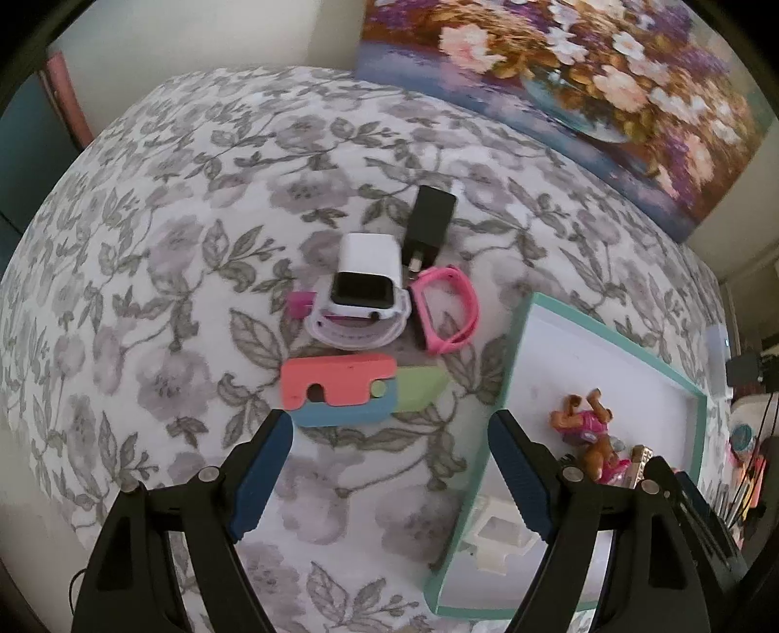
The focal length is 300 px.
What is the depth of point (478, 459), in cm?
18.0
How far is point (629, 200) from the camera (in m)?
0.31
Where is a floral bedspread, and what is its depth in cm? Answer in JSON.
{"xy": [171, 244], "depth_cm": 21.1}
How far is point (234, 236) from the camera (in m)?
0.22
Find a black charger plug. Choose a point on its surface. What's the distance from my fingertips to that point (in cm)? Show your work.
Where the fingertips would meet: pixel (387, 412), depth ~ 13.1 cm
Black charger plug: pixel (431, 214), depth ~ 19.9 cm
Forward = object depth - fingertip depth = 19.9 - 13.1 = 6.8 cm
Right of the fingertips ~ 3.1 cm
Down from the fingertips ~ -12.0 cm
Straight-line distance = sqrt(forward**2 + right**2 + down**2) = sqrt(6.8**2 + 3.1**2 + (-12.0)**2) = 14.1 cm
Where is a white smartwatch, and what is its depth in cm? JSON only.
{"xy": [363, 297], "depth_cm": 16.3}
